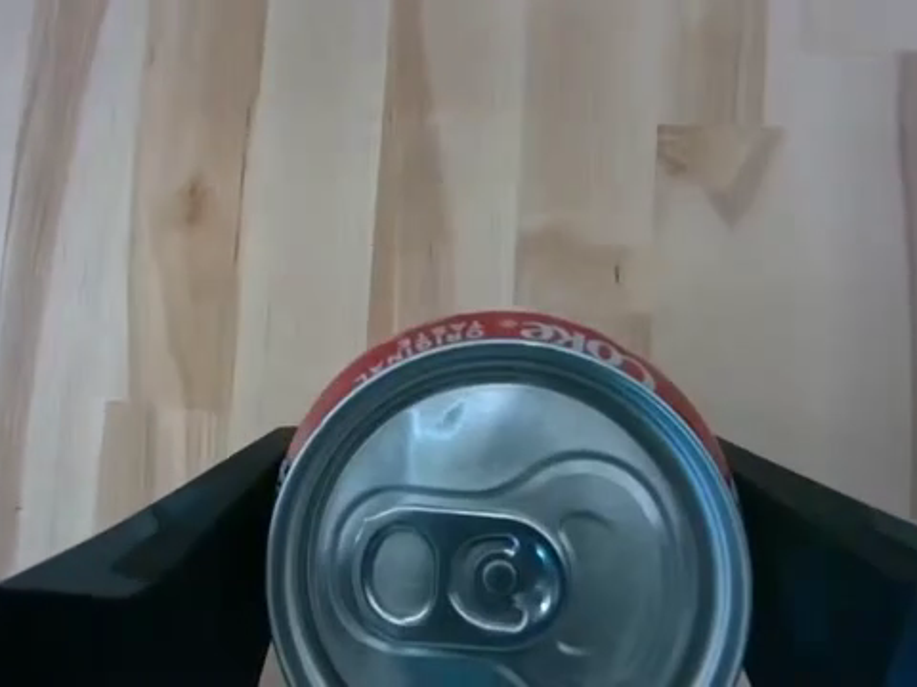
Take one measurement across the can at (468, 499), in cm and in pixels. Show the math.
Physical span ~ 5.4 cm
Opposite edges: (279, 499), (732, 499)
Span in the image = 732 - 279 = 453 px
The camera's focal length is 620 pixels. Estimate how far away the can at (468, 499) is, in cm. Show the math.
Distance from the camera = focal length * physical span / span in the image = 620 * 5.4 / 453 = 7.4 cm
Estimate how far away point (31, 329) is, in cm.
21.0
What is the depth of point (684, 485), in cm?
7.2
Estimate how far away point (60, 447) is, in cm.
20.6
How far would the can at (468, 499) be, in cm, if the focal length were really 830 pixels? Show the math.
Distance from the camera = focal length * physical span / span in the image = 830 * 5.4 / 453 = 9.9 cm
